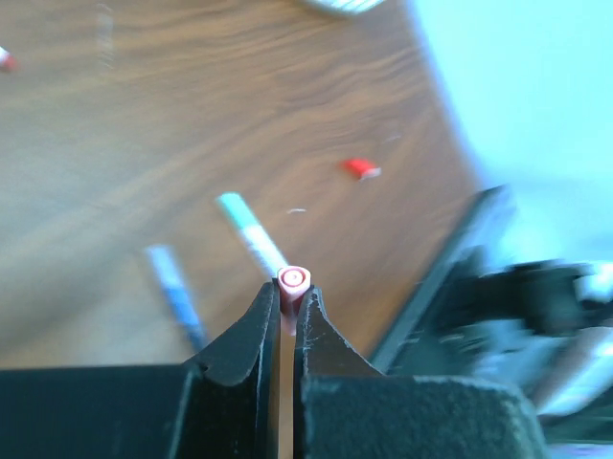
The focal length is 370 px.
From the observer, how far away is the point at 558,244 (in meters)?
0.701

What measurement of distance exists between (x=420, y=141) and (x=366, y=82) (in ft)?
0.436

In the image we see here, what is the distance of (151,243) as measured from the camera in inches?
9.78

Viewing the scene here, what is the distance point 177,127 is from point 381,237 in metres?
0.255

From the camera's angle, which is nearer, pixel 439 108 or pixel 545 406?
pixel 545 406

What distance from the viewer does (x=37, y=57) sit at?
22.1cm

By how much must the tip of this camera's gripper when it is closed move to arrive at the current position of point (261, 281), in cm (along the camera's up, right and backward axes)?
(-1.6, -3.3, -15.7)

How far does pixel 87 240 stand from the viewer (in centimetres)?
22.2

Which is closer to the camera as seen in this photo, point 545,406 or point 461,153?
point 545,406

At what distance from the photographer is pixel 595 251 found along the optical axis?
0.671 metres

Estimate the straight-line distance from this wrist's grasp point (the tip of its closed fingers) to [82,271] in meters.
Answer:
0.144

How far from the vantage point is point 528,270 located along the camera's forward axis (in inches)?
17.47

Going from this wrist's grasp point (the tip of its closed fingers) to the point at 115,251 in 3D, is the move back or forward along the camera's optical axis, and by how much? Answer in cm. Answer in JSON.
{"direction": "forward", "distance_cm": 8.3}

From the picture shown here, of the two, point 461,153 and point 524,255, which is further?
point 524,255

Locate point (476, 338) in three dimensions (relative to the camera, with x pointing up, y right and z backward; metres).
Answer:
(-0.151, 0.235, -0.532)

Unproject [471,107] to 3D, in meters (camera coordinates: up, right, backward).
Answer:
(0.230, 0.292, -0.679)

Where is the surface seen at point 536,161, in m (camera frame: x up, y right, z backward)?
(0.127, 0.399, -0.658)

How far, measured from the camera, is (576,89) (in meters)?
0.578

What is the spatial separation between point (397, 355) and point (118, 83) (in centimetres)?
36.3

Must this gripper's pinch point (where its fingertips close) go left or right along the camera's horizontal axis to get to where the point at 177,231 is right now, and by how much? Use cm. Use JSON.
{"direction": "left", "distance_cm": 8.7}

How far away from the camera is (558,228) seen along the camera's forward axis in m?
0.688

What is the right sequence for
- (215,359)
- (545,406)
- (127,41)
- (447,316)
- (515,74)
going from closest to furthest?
1. (215,359)
2. (545,406)
3. (127,41)
4. (447,316)
5. (515,74)

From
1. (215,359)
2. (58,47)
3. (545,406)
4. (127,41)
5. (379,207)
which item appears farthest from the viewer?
(379,207)

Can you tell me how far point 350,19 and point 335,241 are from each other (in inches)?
11.72

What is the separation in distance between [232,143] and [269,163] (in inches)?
1.55

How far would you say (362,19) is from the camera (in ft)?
1.621

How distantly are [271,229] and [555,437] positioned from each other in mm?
233
